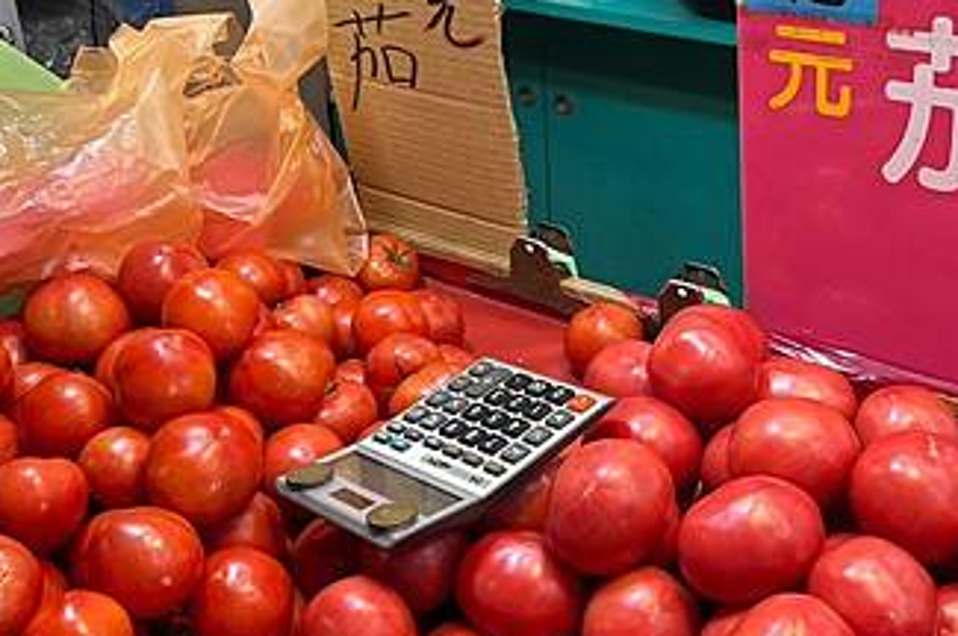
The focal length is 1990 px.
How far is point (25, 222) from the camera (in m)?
1.183
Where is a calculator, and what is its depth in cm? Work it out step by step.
Pixel: (443, 454)
Opposite edges: (305, 510), (605, 396)
Span in the image = √((605 − 305)² + (510 − 396)²) = 321 px
Physical span ≈ 16.8 cm
Distance from the camera = focal length × physical span / span in the image = 1990 × 16.8 / 321 = 104.1 cm
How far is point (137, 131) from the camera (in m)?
1.249
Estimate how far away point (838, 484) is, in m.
0.995
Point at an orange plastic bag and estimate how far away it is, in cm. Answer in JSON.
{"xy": [272, 133], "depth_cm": 131.7}
